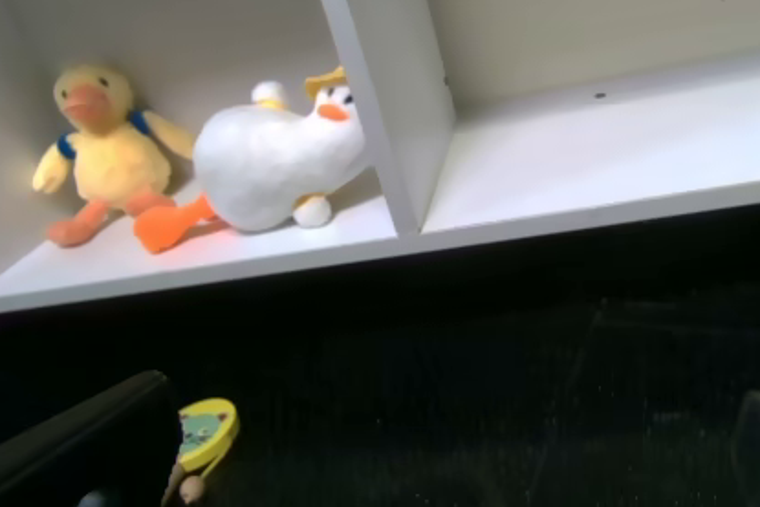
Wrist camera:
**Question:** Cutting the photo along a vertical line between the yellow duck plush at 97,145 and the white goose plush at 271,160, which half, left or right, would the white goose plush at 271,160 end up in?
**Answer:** right

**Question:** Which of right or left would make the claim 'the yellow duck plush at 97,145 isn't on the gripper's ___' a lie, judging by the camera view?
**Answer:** left

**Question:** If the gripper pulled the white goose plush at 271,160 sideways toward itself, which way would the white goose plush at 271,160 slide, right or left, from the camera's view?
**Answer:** right

